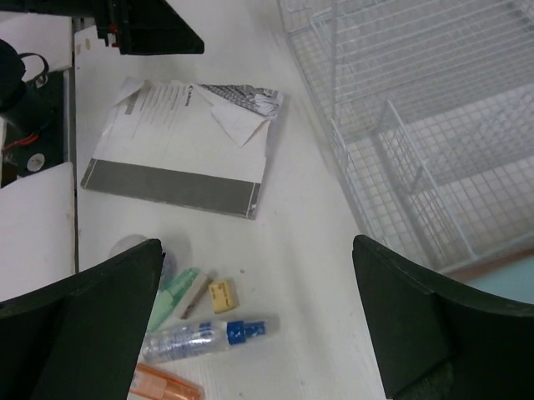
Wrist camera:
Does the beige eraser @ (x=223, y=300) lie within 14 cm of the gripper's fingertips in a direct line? no
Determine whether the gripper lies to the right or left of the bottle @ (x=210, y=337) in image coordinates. right
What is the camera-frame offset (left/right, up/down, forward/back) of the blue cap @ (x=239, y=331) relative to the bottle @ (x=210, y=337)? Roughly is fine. right 3 cm; up 1 cm; forward 0 cm
